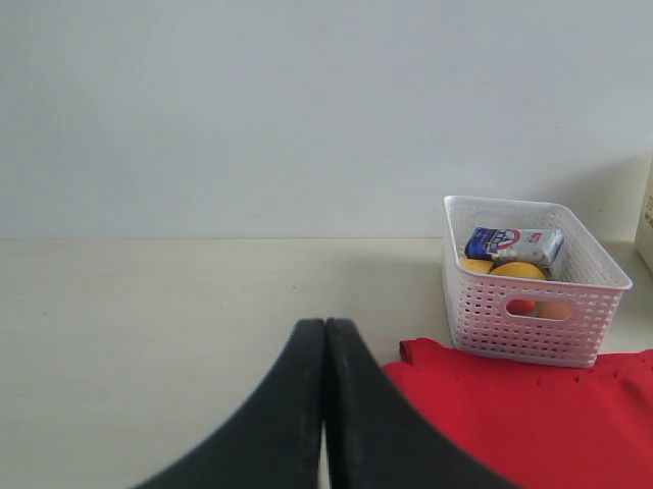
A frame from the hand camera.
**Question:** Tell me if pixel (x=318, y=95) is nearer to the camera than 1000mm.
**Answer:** yep

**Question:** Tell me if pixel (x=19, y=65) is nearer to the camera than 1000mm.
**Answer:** yep

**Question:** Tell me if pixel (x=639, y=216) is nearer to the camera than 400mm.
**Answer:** nope

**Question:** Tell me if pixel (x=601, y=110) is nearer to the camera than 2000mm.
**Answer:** yep

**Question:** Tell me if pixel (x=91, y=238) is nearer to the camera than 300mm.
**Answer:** nope

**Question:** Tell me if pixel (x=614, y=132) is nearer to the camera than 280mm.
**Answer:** nope

